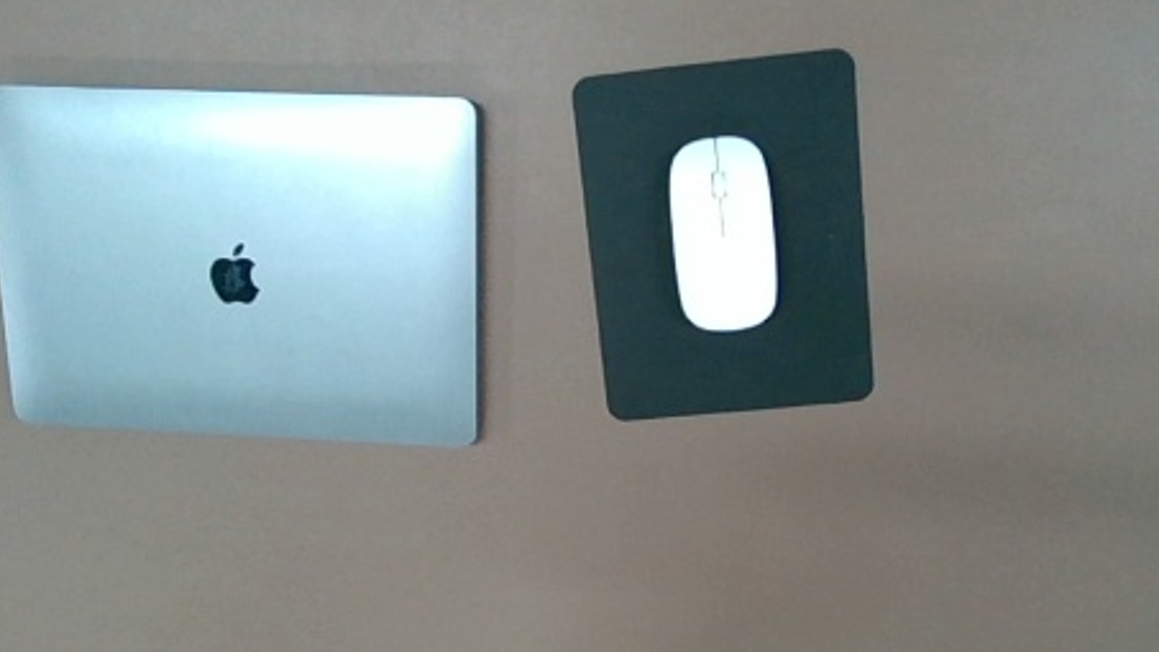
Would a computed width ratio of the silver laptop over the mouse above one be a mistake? No.
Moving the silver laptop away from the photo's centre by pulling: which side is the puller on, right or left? Left.
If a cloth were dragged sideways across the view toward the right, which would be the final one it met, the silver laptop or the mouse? The mouse.
